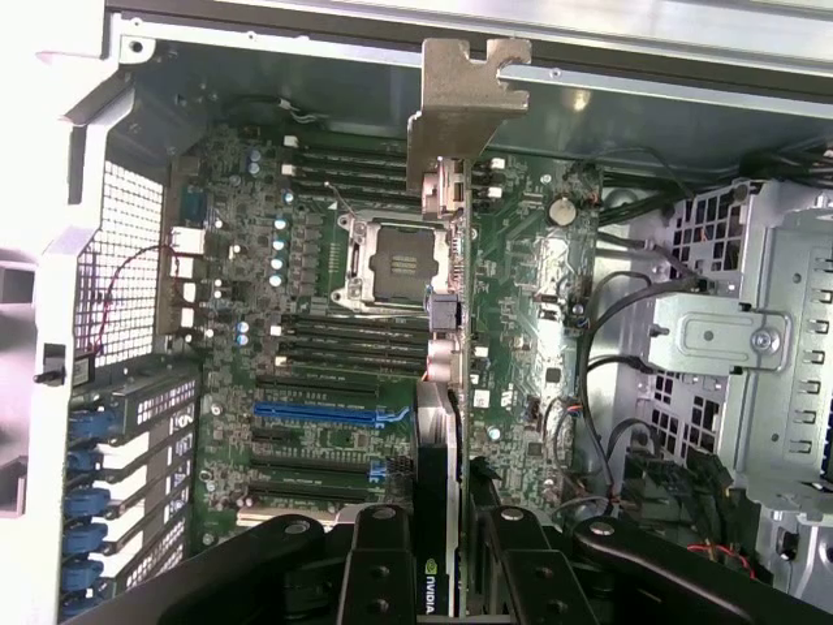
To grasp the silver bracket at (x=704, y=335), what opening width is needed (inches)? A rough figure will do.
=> 2
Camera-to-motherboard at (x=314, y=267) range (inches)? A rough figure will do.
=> 15
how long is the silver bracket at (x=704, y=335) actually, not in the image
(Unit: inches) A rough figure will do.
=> 3
